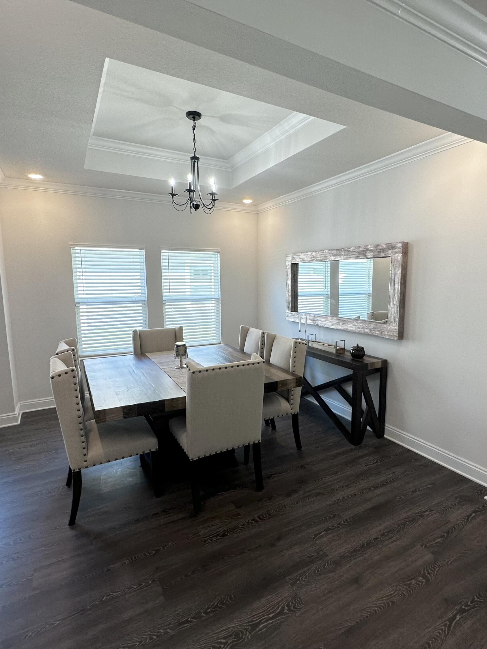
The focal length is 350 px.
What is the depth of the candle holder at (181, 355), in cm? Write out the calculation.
Opposite edges: (179, 341), (182, 368)
Real span ≈ 26.2 cm
Span in the image = √((182 − 179)² + (368 − 341)²) = 27 px
Distance = focal length × real span ÷ span in the image = 350 × 26.2 ÷ 27 = 339.6 cm
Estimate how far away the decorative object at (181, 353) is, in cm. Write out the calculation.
Opposite edges: (180, 341), (182, 368)
Real span ≈ 26.3 cm
Span in the image = √((182 − 180)² + (368 − 341)²) = 27 px
Distance = focal length × real span ÷ span in the image = 350 × 26.3 ÷ 27 = 340.9 cm
